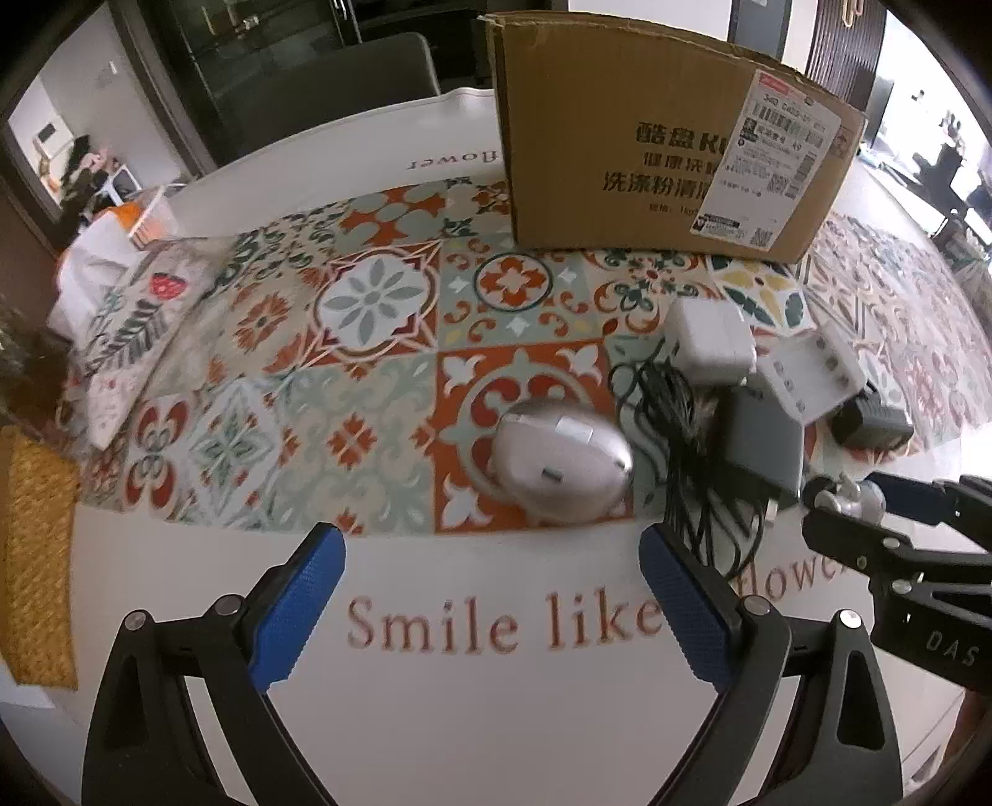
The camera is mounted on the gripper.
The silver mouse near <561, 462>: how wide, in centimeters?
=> 6.0
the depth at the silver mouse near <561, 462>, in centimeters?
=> 15.0
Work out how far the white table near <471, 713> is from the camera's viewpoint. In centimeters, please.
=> 13.6
